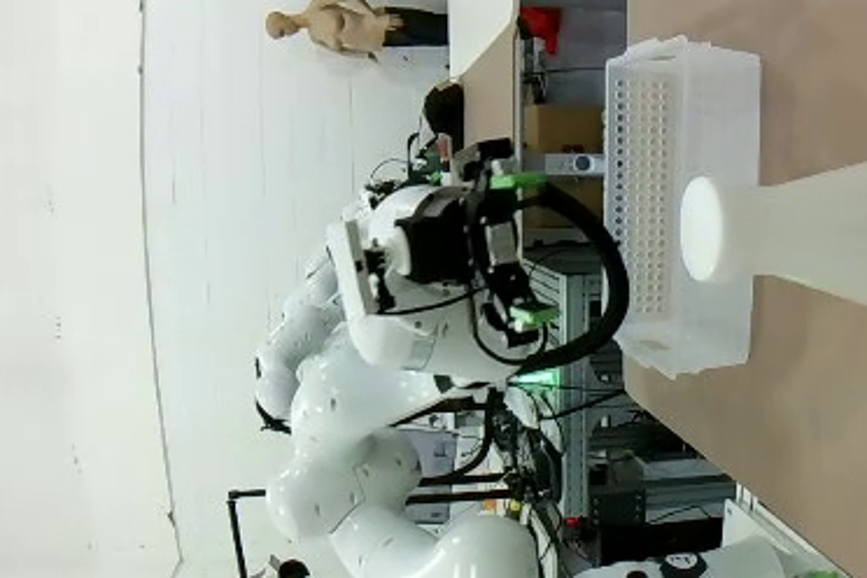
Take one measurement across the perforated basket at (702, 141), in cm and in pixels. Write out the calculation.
Actual span: about 28.0 cm
Opposite edges: (678, 374), (684, 38)
Span in the image = sqrt((684 - 678)^2 + (374 - 38)^2) = 336 px
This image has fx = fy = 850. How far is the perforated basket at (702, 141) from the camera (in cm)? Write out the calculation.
Distance = focal length * actual span / span in the image = 850 * 28.0 / 336 = 70.8 cm
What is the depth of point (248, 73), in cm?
455.5
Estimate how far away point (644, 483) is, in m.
2.218
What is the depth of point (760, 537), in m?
0.974
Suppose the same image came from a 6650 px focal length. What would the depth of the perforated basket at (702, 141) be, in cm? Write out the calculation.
Distance = focal length * actual span / span in the image = 6650 * 28.0 / 336 = 554.2 cm
